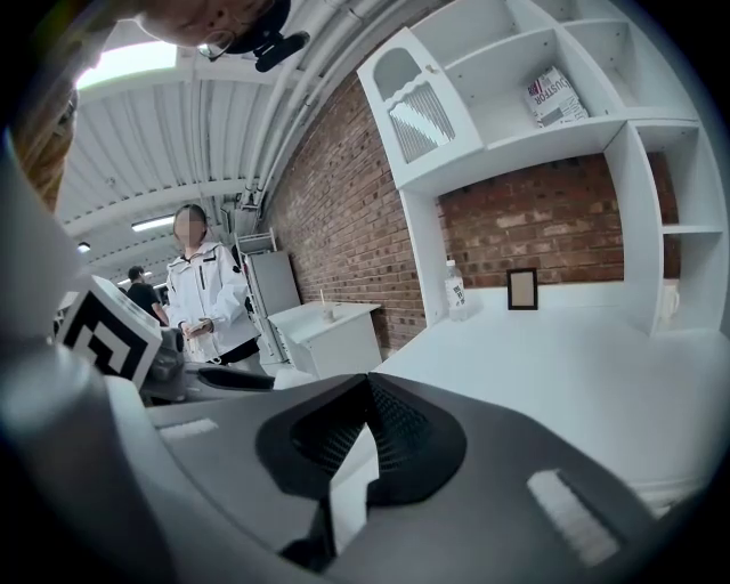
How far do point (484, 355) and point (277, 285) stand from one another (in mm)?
2259

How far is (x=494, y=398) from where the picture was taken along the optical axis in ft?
0.747

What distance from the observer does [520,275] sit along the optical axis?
0.488m

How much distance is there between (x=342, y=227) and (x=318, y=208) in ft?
1.317

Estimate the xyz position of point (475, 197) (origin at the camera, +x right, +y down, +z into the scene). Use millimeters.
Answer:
(443, -378, 585)

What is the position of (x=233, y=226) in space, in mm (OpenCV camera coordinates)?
(-2800, -1337, 2943)

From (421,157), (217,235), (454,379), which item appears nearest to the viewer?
(454,379)

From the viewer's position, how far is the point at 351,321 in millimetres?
1028

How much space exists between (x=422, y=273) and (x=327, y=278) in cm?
123.4

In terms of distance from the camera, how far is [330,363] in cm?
92.3

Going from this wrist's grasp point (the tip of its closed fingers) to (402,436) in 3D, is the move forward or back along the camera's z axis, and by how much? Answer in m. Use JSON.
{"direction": "back", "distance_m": 0.036}

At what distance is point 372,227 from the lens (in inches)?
41.49

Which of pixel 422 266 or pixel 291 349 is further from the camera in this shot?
pixel 291 349

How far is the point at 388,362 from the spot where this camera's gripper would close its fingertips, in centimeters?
37.6

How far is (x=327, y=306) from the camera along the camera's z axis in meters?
0.986

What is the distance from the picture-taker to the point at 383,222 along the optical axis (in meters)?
0.975

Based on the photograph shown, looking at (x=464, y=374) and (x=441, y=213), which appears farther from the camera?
(x=441, y=213)

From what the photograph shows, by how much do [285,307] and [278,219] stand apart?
1308 mm

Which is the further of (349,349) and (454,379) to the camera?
(349,349)

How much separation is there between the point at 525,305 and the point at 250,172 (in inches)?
104.52

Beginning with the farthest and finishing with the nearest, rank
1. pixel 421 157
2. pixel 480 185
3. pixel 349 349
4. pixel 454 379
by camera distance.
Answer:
pixel 349 349 → pixel 480 185 → pixel 421 157 → pixel 454 379

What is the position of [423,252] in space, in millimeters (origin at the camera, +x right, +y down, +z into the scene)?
(199, -131, 576)

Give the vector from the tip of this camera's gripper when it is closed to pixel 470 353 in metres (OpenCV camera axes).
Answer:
(0.267, 0.105, 0.273)

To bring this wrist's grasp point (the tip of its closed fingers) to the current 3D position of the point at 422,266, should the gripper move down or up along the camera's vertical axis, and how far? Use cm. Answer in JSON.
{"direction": "up", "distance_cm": 13.4}

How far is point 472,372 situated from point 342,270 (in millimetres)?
1242

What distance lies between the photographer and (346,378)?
0.098 meters

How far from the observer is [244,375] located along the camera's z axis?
0.152m
